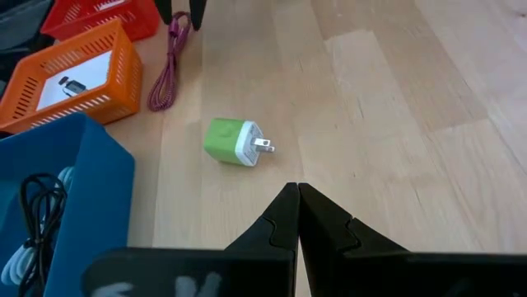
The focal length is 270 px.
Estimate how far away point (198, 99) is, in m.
0.294
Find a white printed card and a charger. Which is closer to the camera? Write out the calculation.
White printed card: at (76, 77), depth ≈ 32.6 cm
Charger: at (235, 141), depth ≈ 21.3 cm
Depths: 21.3 < 32.6
Closer to the camera: charger
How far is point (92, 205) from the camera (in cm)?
20.7
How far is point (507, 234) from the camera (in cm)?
16.1
